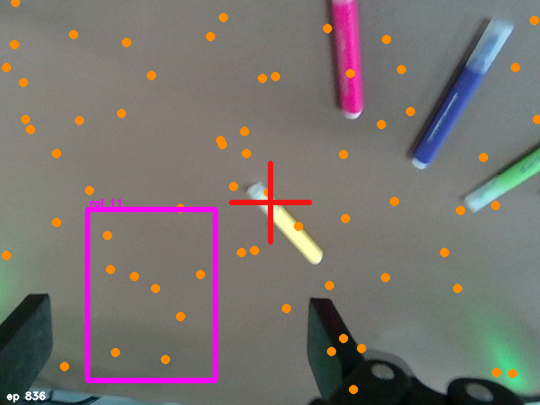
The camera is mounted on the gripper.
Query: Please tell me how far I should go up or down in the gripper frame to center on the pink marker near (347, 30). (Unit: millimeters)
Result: Up by 138 mm
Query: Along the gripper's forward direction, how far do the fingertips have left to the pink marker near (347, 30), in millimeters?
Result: 149 mm
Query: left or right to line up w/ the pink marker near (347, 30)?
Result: Right
